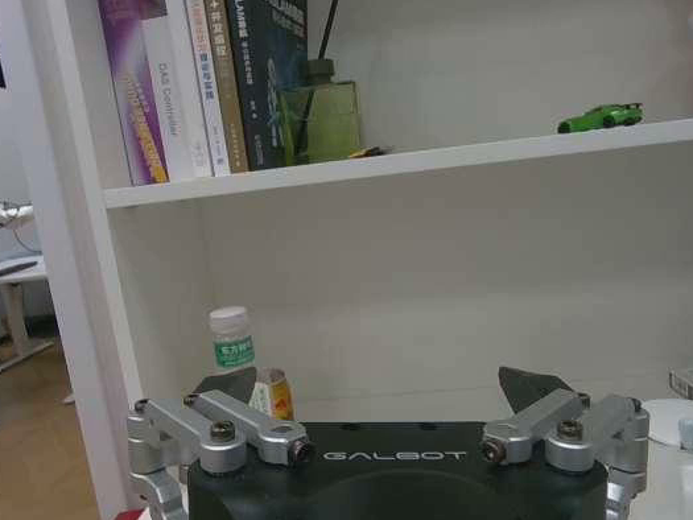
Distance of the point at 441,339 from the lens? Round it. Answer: 0.75 m.
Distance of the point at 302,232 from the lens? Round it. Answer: 0.75 m.
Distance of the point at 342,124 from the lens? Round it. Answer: 0.59 m.
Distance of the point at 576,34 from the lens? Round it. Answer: 0.66 m.
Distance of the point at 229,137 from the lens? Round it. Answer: 0.54 m.
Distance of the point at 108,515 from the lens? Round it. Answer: 0.87 m.
